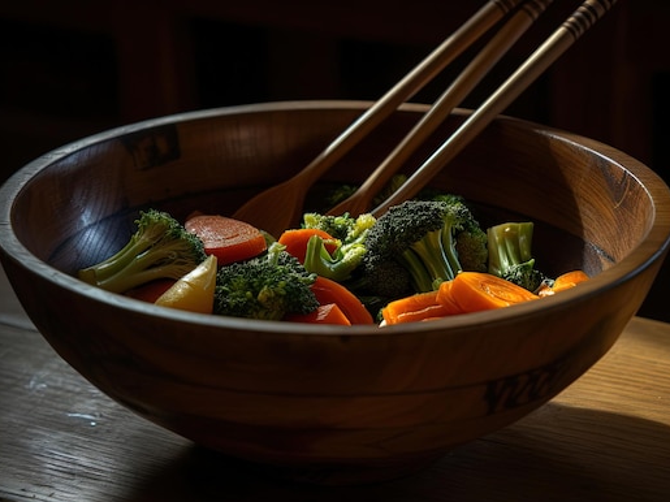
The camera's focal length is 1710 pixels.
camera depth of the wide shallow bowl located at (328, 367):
24 inches
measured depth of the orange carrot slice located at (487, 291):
27 inches
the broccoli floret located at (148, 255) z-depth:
30 inches
